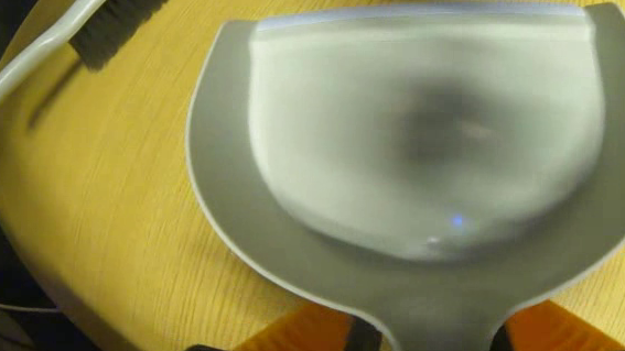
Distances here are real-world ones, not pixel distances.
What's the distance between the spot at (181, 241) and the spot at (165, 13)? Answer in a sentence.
The direct distance between the spot at (181, 241) and the spot at (165, 13) works out to 252 mm.
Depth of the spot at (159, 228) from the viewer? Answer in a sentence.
The depth of the spot at (159, 228) is 260 mm.
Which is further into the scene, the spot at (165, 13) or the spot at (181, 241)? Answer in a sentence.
Ranking the spot at (165, 13) and the spot at (181, 241) by depth, the farther comes out as the spot at (165, 13).
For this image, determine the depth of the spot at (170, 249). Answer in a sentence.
Judging by eye, the spot at (170, 249) is 252 mm from the camera.
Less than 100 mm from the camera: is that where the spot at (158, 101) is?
No.
